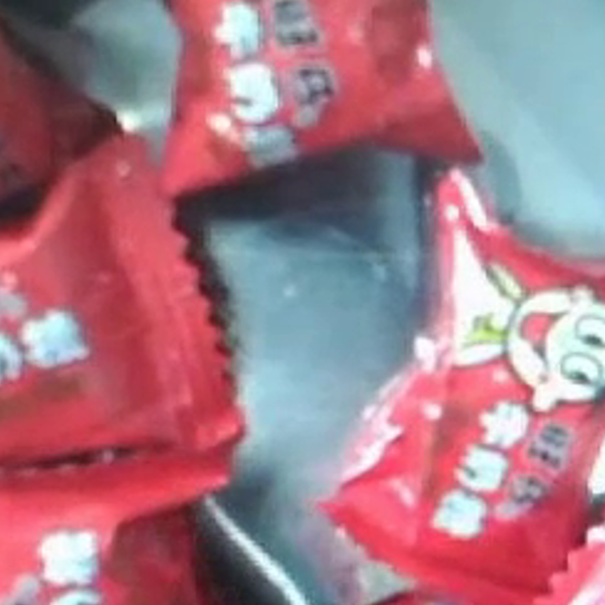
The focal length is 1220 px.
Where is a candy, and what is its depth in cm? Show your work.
Position in the image: (464, 484)
Edge pixels: (449, 591), (578, 266)
Size in the image = √((578 − 449)² + (591 − 266)²) = 350 px
Physical size ≈ 3.3 cm
Distance from the camera = focal length × physical size / size in the image = 1220 × 3.3 / 350 = 11.5 cm
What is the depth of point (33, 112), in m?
0.100
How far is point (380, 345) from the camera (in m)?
0.120
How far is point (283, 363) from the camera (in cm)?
11.9
